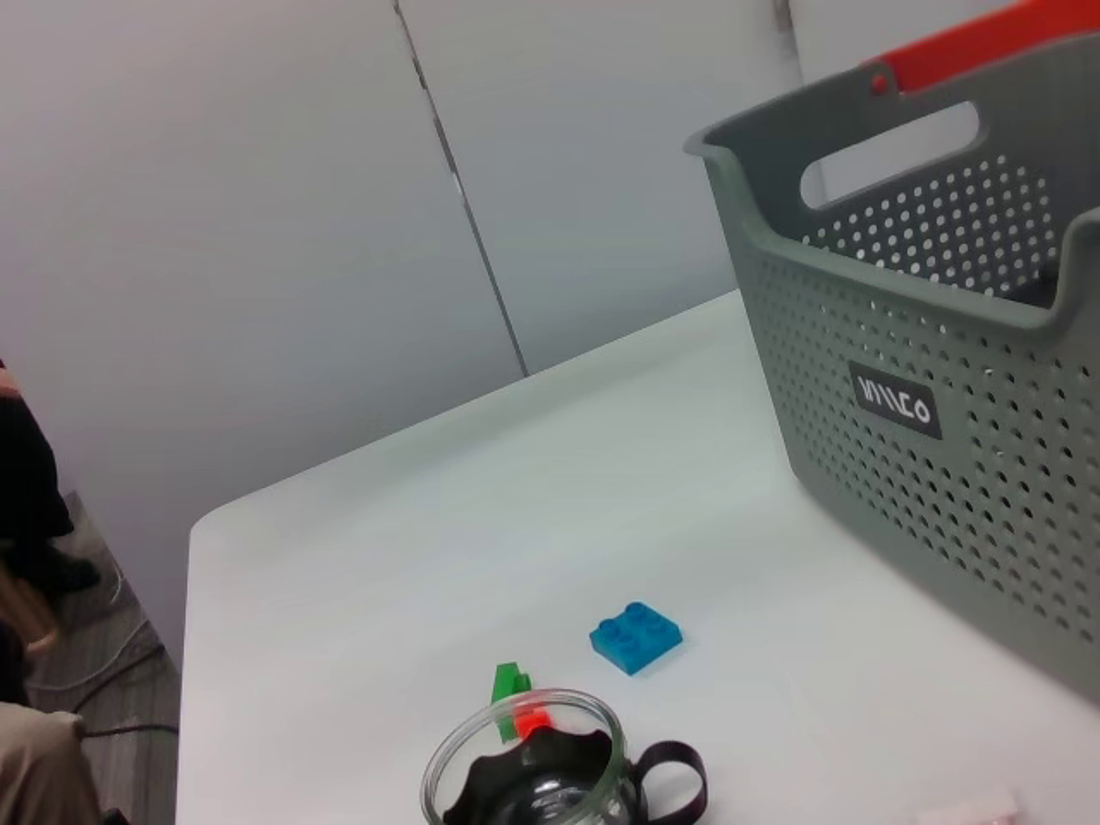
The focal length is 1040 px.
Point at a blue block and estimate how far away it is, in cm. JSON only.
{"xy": [640, 635], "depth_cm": 49.5}
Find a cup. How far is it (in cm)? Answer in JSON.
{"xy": [562, 772], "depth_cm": 41.3}
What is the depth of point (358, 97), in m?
0.815
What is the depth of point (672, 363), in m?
0.803
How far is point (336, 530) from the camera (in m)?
0.728
